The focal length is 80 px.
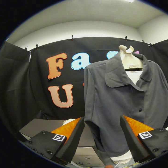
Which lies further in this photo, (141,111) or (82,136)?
(82,136)

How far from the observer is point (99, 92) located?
271 mm

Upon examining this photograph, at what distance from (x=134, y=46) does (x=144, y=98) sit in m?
1.13

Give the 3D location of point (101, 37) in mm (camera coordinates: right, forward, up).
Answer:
(203, 862, 768)

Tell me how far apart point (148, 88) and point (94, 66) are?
0.27 metres

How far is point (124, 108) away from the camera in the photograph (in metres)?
0.24

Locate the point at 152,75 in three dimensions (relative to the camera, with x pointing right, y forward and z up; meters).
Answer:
(0.316, 0.243, 0.049)

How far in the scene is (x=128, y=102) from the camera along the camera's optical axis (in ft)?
0.80

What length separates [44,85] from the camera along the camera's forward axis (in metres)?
0.93

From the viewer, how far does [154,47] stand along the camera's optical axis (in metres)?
0.78

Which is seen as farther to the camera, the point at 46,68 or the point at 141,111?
the point at 46,68

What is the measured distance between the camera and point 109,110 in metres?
0.25

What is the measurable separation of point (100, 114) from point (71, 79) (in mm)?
709

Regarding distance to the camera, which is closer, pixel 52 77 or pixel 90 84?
pixel 90 84

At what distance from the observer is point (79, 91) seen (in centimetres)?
91.6

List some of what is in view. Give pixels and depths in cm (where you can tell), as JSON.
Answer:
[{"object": "cream hanger stand", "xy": [128, 59]}, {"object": "dark grey collared shirt", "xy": [122, 98], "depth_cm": 25.1}]

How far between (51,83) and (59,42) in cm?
66.3

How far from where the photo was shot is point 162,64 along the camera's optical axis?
71.7 centimetres
